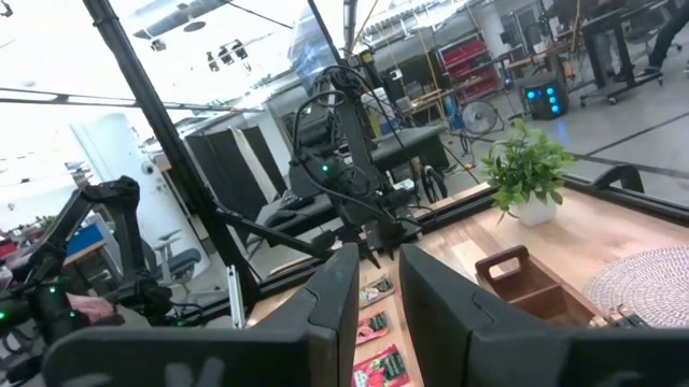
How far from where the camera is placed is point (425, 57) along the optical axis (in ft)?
14.18

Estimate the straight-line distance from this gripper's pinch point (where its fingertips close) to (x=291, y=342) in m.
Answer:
0.07

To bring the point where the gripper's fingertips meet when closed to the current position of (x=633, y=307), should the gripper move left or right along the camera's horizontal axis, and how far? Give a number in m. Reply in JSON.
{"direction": "right", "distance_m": 0.295}

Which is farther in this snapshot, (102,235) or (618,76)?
(618,76)

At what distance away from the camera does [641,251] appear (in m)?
0.45

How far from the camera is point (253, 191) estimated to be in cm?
444.0

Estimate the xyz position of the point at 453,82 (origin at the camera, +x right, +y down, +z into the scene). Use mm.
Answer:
(1348, -1423, 4363)

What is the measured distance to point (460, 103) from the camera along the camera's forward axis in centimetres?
442.4

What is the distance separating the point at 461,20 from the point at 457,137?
138.0 centimetres

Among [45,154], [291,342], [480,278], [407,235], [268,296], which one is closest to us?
[291,342]

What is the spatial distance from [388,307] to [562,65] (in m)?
4.60

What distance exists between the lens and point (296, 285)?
82.0cm

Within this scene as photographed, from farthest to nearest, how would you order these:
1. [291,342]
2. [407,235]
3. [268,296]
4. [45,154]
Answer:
[45,154] > [268,296] > [407,235] > [291,342]

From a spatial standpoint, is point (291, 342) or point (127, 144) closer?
point (291, 342)

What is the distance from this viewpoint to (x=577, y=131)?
11.908 feet

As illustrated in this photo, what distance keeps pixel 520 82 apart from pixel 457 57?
824mm

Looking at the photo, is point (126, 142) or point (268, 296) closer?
point (268, 296)

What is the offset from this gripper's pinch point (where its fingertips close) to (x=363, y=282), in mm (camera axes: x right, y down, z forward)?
(24, 152, 584)

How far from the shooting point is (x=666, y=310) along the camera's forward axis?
1.149 ft

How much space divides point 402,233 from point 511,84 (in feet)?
13.85

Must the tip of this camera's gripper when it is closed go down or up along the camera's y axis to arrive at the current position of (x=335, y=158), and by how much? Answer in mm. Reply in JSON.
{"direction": "up", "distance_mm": 81}

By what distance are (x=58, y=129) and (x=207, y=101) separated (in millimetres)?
1507

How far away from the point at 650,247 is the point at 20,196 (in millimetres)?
4680

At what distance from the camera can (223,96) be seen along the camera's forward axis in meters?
4.26

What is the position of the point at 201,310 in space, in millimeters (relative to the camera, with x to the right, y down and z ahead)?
(-362, 287, 877)

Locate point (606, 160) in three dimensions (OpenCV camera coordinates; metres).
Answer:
(2.070, -0.281, 2.755)

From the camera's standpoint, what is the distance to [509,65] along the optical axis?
13.806ft
